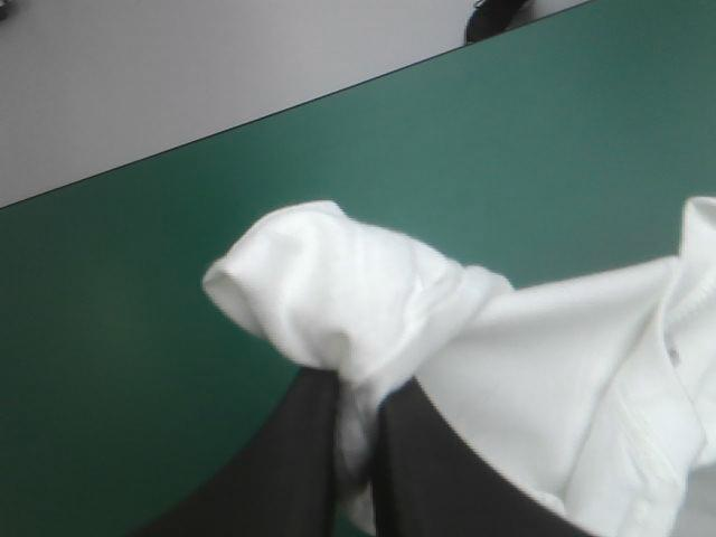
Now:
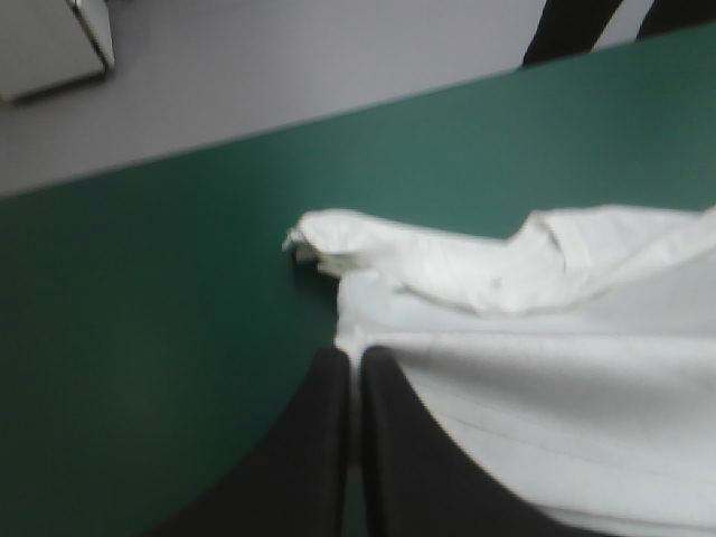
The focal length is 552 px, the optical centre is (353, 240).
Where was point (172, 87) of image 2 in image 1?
[93, 18]
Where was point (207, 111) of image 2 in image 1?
[139, 45]
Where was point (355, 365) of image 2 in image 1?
on the gripper
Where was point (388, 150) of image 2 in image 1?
[384, 158]
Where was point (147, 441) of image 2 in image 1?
out of view
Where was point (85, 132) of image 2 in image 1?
out of view
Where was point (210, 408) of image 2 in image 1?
out of view
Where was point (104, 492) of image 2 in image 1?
out of view
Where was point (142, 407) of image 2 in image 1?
out of view
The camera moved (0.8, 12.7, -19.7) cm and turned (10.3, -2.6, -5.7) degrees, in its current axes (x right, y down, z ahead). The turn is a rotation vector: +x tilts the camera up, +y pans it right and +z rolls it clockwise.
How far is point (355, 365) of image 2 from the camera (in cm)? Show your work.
Same point in image 1: it moves with the camera, so can't triangulate
Estimated depth ≈ 11.0 cm
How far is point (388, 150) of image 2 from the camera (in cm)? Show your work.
Same point in image 1: (384, 158)
Lens distortion: small
With the camera's turn undone = (384, 158) rotated by (-10.3, 2.6, 5.7) degrees = (412, 262)
Parallax in y = 262 - 150 = 112 px
Pixels from centre = 262 - 240 = 22 px
Depth = (focal length · move down - pixels from centre · move ahead) / parallax = (552 · 12.7 - 22 · (-19.7)) / 112 = (7010.4 - (-433.4)) / 112 = 7443.8 / 112 = 66.5 cm
